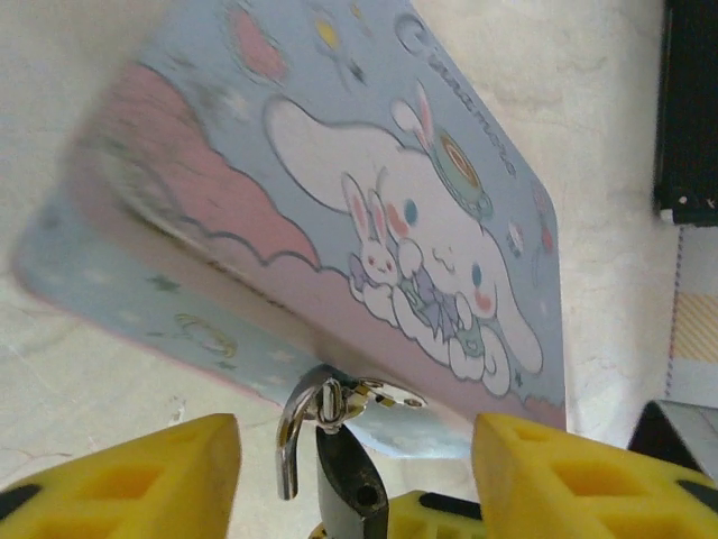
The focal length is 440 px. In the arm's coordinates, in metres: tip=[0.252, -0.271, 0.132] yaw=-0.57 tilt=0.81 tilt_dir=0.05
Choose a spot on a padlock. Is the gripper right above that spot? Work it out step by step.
Padlock: at (349, 477)
Spot straight below the gripper: (299, 412)
Offset right in the image ~ 0.012 m
Offset up in the image ~ -0.019 m
Image right, in the arm's axes = (cos(yaw), sin(yaw)) = (cos(-0.57), sin(-0.57)) = (0.842, -0.540)
Image up, in the arm's axes = (-sin(yaw), cos(yaw)) = (0.540, 0.842)
Move = offset right * image right + offset up * image up = 0.012 * (0.842, -0.540) + (-0.019) * (0.540, 0.842) = (0.000, -0.022) m
Goal = tip + move = (0.252, -0.271) + (0.000, -0.022) = (0.252, -0.293) m
Distance to move = sqrt(0.000**2 + (-0.022)**2) = 0.022 m
Lined up (within 0.02 m)? 0.022 >= 0.02, so no
